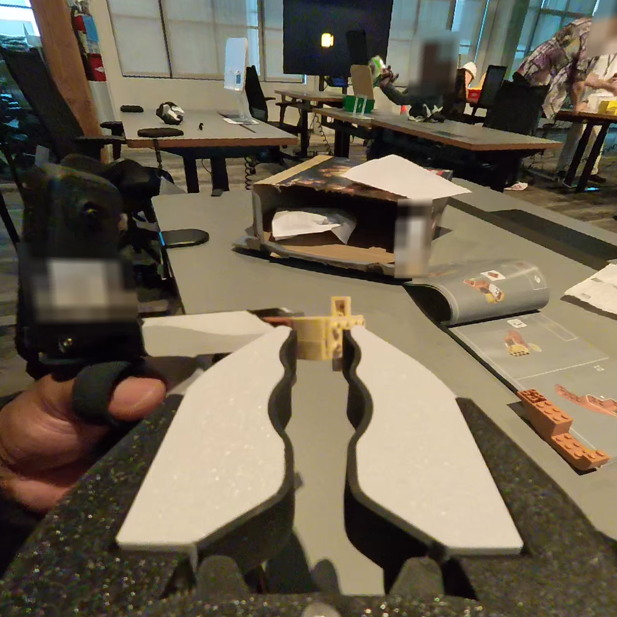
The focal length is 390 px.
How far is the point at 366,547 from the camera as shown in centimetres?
6.9

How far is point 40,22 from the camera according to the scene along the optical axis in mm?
2400

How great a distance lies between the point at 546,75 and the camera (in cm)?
356.6

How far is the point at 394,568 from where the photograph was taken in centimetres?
6.6

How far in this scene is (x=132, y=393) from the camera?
162 millimetres

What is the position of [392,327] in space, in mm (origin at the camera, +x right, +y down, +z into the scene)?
(90, 23, 413)

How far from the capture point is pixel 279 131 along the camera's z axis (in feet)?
6.94

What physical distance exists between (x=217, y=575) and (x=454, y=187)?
2.159 feet

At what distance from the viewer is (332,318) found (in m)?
0.14

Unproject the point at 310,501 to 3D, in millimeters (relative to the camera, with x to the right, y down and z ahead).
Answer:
(1, 121, 230)

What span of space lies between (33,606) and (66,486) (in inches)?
7.30

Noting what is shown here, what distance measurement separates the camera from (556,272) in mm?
552

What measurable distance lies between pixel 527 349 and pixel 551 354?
0.073ft

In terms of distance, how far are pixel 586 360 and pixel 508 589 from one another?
390 millimetres

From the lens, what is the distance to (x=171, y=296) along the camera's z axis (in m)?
2.08

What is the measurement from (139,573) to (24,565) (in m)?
0.02

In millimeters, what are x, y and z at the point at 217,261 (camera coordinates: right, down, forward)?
(-122, -59, 546)
